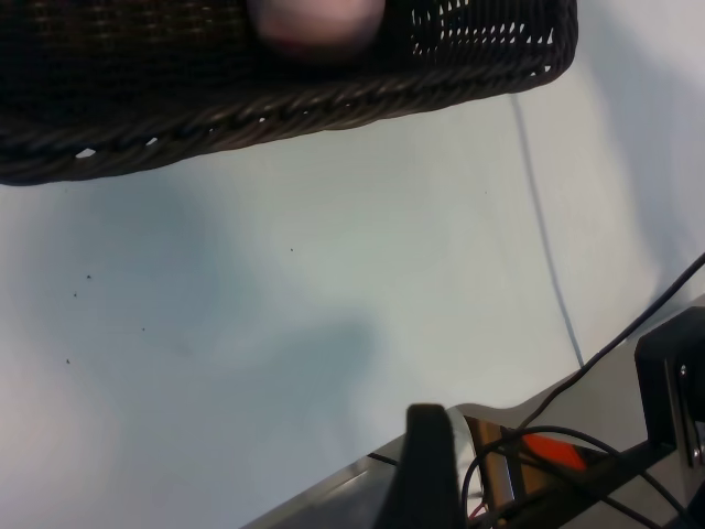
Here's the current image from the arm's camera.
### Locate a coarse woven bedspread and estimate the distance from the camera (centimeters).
No coarse woven bedspread in view, so I can't say.

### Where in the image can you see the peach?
(317, 21)

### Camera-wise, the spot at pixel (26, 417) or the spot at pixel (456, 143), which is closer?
The closer one is the spot at pixel (26, 417).

